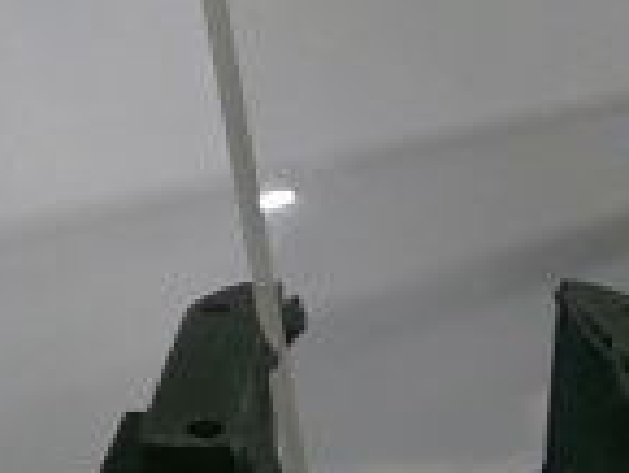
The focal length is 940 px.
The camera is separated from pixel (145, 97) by 0.24 meters.
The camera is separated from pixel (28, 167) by 0.21 meters.
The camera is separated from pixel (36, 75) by 0.23 meters.
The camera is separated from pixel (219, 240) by 0.21 meters.
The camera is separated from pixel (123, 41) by 0.25 meters.
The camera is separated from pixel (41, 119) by 0.22 meters.
